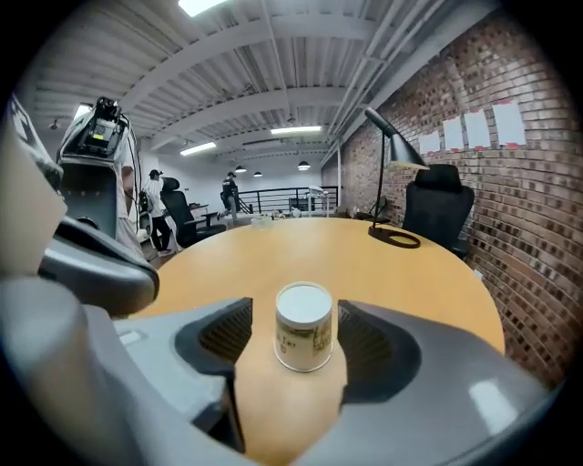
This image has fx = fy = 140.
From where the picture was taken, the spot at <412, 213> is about 33.6 inches away.
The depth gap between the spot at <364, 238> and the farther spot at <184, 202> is 37.6 inches.
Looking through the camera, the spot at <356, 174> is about 124.8 inches away.
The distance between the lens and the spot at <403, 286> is 9.2 inches.
